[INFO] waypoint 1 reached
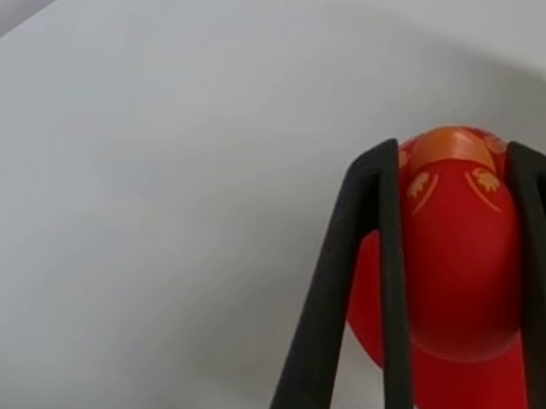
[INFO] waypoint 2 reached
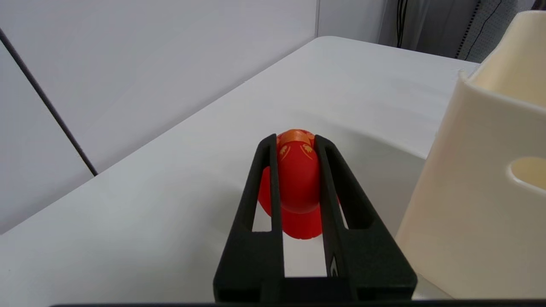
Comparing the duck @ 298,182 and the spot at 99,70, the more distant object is the spot at 99,70.
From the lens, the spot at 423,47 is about 1577 mm away.
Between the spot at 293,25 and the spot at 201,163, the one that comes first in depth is the spot at 201,163.
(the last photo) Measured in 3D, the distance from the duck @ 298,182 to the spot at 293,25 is 398 mm.
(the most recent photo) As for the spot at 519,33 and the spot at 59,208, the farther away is the spot at 59,208.
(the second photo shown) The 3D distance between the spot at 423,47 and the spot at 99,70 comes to 1766 mm.
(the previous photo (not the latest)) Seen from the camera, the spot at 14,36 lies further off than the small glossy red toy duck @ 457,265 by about 221 mm.
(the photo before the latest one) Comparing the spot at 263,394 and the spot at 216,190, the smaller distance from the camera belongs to the spot at 263,394.
